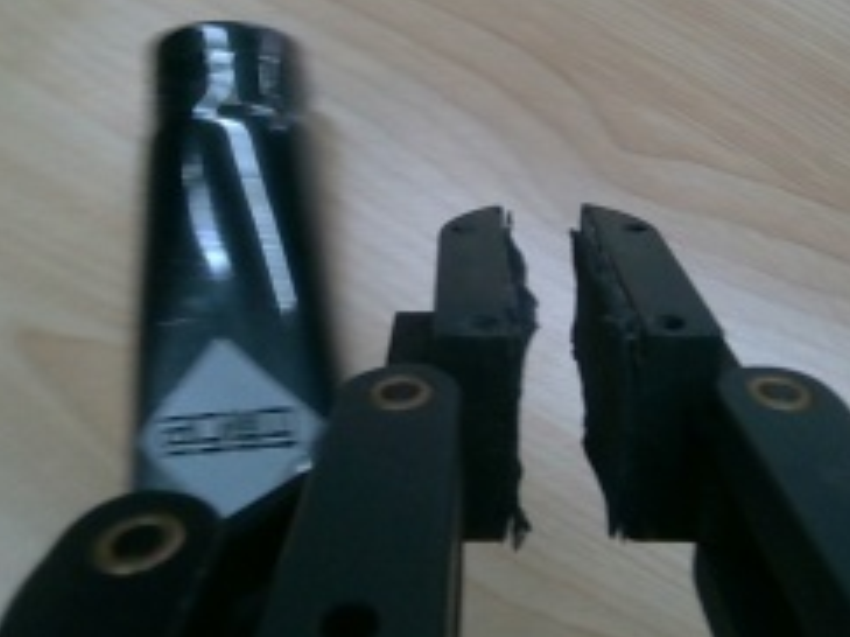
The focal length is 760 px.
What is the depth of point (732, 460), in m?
0.068
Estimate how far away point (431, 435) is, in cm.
6.6
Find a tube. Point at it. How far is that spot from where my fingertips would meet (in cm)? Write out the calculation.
Where the fingertips would meet: pixel (537, 285), depth ≈ 11.2 cm
Tube: pixel (229, 295), depth ≈ 16.0 cm
Forward = object depth - fingertip depth = 16.0 - 11.2 = 4.8 cm
Right of the fingertips ≈ -6.1 cm
Down from the fingertips ≈ 0.6 cm
Total distance = √(forward² + right² + down²) = √(4.8² + (-6.1)² + 0.6²) = 7.8 cm
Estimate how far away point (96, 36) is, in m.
0.213
